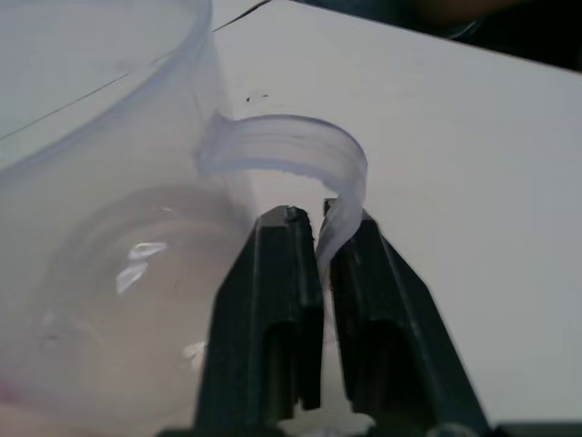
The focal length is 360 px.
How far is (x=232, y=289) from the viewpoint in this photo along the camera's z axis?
67 millimetres

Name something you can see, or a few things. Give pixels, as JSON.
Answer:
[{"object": "clear plastic measuring cup", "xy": [110, 228]}]
